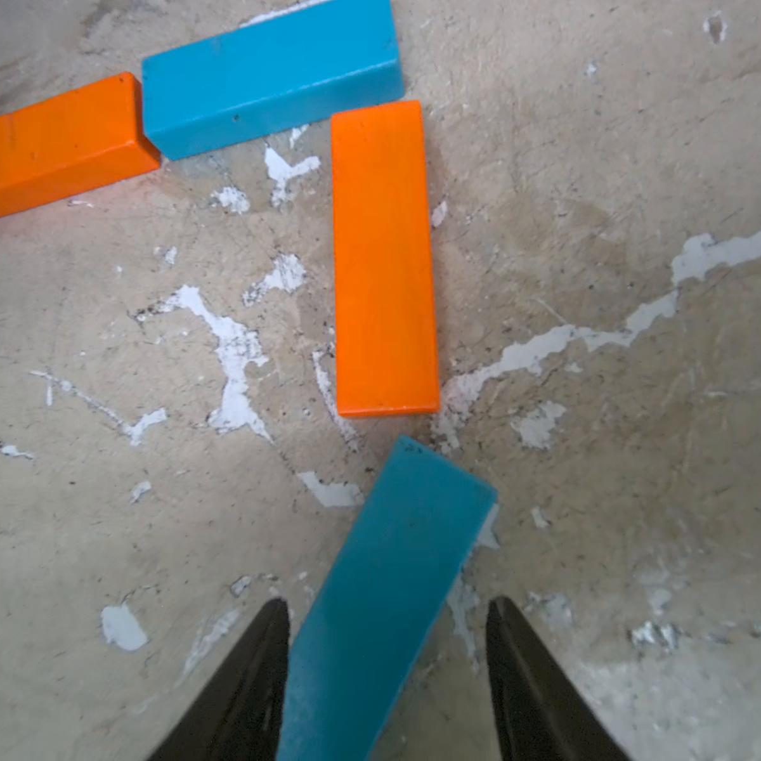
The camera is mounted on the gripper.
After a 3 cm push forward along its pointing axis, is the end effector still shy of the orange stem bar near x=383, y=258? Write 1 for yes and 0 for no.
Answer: 1
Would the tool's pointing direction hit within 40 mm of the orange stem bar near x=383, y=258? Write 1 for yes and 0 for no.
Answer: 0
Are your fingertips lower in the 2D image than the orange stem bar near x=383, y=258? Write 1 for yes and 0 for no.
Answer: 1.
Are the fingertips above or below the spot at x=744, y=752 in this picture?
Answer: In the picture, the fingertips are above the spot at x=744, y=752.
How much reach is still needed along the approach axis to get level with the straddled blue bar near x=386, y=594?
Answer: The straddled blue bar near x=386, y=594 is 1.3 cm ahead.
